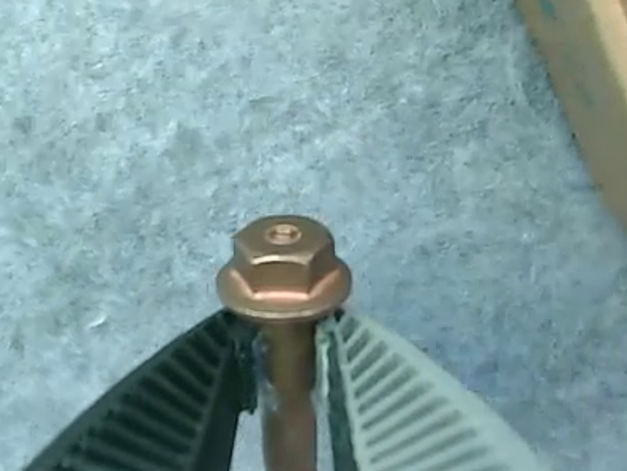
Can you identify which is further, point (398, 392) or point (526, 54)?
point (526, 54)

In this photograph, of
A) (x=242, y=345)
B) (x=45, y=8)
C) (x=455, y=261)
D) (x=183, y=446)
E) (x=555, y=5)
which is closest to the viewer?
(x=183, y=446)

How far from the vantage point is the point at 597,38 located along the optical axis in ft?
0.427

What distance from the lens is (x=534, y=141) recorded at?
0.186 meters

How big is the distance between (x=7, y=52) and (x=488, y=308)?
146 millimetres

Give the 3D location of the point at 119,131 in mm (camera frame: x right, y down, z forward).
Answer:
(-51, -27, 187)

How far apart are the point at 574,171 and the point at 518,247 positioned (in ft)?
0.082

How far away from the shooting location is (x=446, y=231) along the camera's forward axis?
195 mm

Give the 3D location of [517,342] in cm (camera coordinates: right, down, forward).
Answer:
(5.8, 3.0, 20.5)

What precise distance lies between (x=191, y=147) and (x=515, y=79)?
0.086 m

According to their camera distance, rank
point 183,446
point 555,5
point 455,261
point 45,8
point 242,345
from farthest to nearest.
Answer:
point 455,261 → point 45,8 → point 555,5 → point 242,345 → point 183,446

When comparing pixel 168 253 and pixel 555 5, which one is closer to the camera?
pixel 555 5

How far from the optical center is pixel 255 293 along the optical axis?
0.355 ft

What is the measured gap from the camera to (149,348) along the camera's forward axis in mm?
207

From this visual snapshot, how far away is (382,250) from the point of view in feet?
0.645

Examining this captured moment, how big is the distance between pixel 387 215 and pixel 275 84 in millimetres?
46

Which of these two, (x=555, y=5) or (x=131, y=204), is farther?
(x=131, y=204)

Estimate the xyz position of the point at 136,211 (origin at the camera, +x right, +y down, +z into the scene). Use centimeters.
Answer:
(-4.8, -0.7, 19.4)

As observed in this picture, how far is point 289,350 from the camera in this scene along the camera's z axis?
0.368ft

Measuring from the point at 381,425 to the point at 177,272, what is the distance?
11.8 cm

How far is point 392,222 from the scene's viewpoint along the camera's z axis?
7.63 inches

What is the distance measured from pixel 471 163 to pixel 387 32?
0.041 m

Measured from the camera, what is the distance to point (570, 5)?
13.6 centimetres
